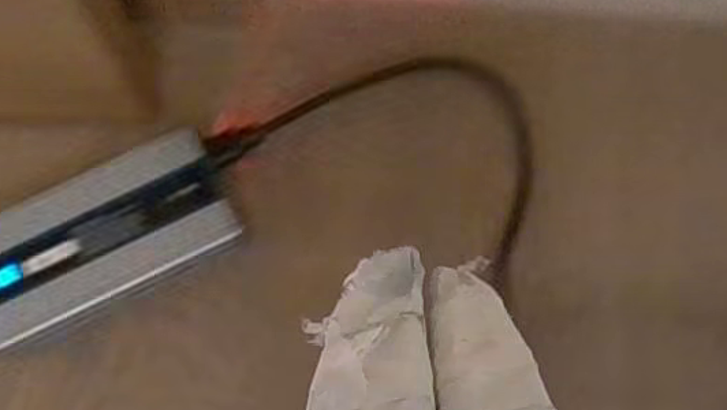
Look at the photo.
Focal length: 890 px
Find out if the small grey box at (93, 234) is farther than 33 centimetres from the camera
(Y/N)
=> Y
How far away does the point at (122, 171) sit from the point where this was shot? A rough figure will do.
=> Approx. 71 centimetres
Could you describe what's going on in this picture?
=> A silver and black device with small lights sits on a brownish surface, with a dark cable curving out of its end. Two gripper fingers wrapped in ragged, whitish tape reach in from the bottom, close to the other visible end of the cable. Part of a tan object shows in the upper left corner.
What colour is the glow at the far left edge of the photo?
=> Bright blue
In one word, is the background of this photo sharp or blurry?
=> Blurry
